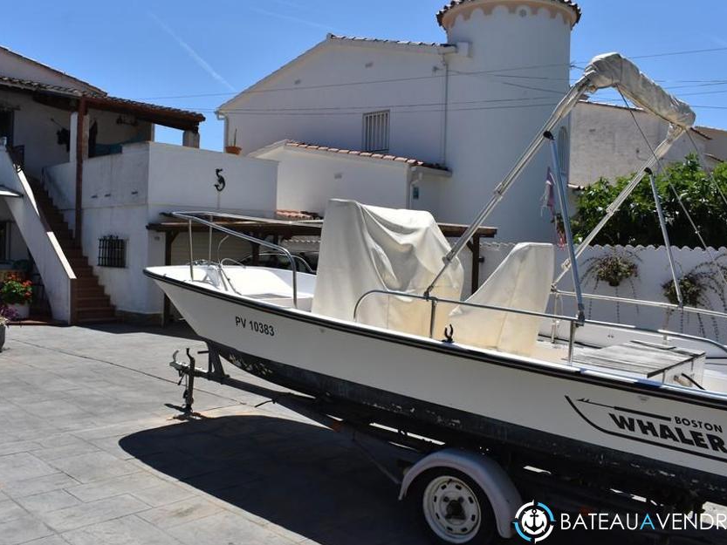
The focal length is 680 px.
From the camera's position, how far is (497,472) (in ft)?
15.1

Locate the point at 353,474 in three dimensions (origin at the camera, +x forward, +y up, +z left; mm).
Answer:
(6200, -1839, 88)

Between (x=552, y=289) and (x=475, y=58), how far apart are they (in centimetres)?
1295

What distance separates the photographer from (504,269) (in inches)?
227

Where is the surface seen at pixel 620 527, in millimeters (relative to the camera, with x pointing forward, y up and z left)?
(4602, -1698, -1707)

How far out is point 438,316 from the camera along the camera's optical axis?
623 cm

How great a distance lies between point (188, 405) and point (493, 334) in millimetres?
3864

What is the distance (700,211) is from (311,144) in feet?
37.3

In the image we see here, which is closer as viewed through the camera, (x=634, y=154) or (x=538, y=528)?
(x=538, y=528)

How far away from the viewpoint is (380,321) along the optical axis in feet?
19.2

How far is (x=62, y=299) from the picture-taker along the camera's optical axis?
1571cm

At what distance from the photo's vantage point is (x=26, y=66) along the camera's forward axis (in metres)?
20.9

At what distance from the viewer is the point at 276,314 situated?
578 cm

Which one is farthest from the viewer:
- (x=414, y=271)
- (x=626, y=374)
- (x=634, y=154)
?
(x=634, y=154)

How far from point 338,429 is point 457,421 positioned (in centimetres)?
122

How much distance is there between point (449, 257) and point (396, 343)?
1.02m

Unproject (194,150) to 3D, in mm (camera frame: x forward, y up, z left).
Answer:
(15872, 2866, 3972)

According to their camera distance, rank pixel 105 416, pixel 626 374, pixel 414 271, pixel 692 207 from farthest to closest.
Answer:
pixel 692 207
pixel 105 416
pixel 414 271
pixel 626 374

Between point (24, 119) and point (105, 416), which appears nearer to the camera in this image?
point (105, 416)

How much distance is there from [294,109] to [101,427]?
16.6 m

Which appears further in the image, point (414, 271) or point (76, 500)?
point (414, 271)

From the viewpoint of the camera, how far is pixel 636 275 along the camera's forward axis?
13.7m

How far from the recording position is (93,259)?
17150mm
